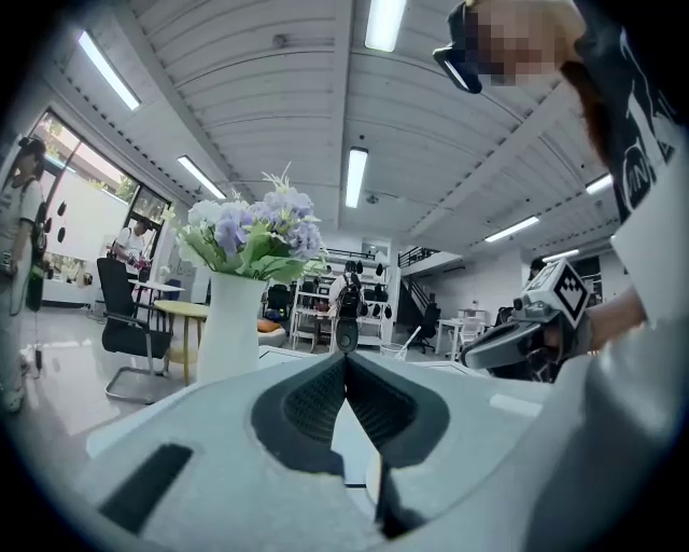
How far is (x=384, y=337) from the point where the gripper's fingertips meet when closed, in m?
3.952

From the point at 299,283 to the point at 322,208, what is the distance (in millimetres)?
1725

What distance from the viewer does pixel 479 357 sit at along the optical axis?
144 millimetres

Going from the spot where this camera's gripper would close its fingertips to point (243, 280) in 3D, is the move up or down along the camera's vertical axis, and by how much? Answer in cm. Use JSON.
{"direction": "up", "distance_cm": 4.2}

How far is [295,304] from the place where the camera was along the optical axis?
3.098m

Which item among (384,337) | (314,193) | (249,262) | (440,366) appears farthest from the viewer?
(384,337)

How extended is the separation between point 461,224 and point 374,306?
2.770 m

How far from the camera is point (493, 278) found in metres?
4.061

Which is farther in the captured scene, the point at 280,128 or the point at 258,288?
the point at 280,128

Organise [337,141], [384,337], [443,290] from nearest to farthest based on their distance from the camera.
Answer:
1. [337,141]
2. [384,337]
3. [443,290]

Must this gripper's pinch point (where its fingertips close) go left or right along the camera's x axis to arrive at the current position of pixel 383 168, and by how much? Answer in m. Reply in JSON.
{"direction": "right", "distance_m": 0.587}

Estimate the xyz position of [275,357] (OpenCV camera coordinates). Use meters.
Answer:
(-0.223, 0.277, 0.467)

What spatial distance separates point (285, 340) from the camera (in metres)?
2.943

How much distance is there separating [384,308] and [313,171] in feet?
9.702

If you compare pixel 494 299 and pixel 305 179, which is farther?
pixel 494 299

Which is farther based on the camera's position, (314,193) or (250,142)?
(314,193)

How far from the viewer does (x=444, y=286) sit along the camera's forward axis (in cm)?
590.3

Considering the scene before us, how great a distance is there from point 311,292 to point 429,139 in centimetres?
321.7

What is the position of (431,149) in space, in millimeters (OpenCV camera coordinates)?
(1114, -1567, 1634)

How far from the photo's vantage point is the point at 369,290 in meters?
3.423

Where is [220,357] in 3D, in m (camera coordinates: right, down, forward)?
(-0.151, 0.104, 0.156)

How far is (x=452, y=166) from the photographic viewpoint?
1.796 metres

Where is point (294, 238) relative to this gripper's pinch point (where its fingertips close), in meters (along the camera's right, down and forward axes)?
(-0.057, -0.086, 0.047)

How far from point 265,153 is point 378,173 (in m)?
1.756

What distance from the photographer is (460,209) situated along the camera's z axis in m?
2.681

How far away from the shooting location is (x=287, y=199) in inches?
4.64

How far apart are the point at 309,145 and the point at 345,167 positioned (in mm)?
633
